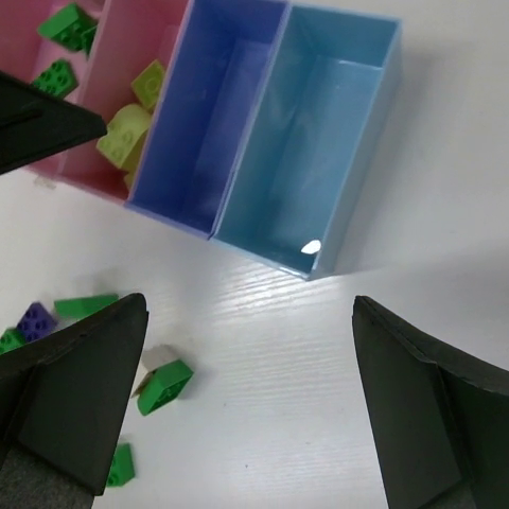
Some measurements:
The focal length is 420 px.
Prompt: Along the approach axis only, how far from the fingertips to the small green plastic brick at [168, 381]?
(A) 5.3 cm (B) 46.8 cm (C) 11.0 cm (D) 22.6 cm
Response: (A)

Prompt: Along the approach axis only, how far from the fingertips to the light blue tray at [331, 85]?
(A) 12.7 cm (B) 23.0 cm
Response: (B)

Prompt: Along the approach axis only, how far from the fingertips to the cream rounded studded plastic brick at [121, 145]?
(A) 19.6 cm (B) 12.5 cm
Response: (A)

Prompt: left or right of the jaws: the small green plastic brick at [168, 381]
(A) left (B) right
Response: (A)

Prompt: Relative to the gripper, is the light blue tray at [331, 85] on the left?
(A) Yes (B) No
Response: (B)

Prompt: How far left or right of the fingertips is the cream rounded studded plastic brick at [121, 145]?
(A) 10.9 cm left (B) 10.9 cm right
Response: (A)

